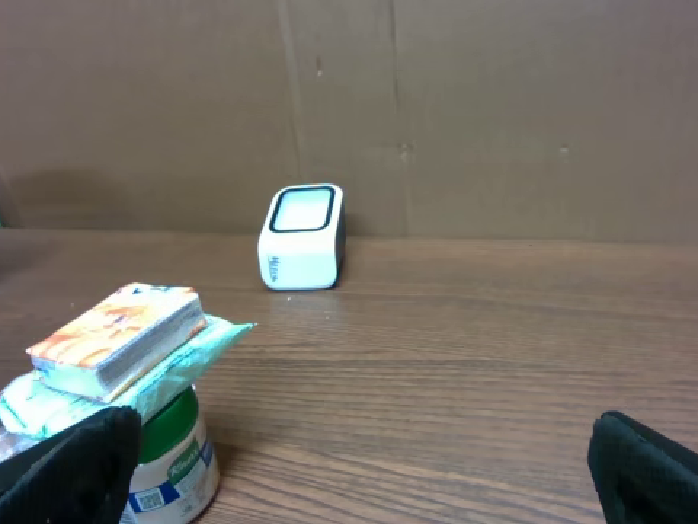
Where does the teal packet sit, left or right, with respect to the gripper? left
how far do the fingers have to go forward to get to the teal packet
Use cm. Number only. 10.7
